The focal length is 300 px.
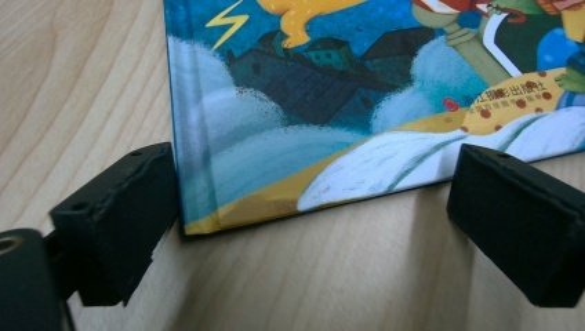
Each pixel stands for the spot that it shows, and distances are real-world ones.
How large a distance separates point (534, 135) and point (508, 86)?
2.0cm

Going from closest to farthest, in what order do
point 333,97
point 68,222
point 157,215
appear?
point 68,222 < point 157,215 < point 333,97

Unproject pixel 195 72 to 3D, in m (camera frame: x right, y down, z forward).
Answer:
(-0.035, -0.033, 0.106)

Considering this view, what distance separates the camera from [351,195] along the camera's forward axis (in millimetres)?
93

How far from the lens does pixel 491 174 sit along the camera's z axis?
7.2 centimetres

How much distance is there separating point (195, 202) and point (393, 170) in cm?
6.2

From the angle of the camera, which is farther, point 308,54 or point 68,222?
point 308,54

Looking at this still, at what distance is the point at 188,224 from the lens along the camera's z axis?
3.59 inches

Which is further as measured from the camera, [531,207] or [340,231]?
[340,231]

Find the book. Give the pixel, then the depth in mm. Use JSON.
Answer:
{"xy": [345, 104], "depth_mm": 102}

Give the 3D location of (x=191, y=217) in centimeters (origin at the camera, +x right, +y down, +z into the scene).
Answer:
(-3.1, 1.5, 9.0)

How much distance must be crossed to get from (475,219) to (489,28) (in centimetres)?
8.5

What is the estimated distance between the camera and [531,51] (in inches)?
4.45

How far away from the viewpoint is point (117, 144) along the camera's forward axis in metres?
0.107

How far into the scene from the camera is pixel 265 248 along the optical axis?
0.094 meters

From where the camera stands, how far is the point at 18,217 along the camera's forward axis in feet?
0.318

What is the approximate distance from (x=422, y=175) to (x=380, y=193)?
0.047 ft

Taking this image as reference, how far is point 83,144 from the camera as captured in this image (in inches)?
4.21
